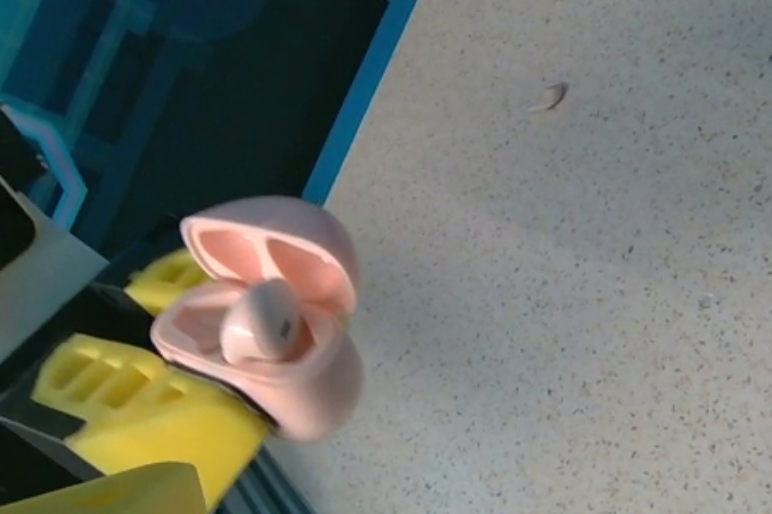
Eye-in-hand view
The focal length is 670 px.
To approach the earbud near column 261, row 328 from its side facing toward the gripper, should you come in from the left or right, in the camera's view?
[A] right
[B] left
A
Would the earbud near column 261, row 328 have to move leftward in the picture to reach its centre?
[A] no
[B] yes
A
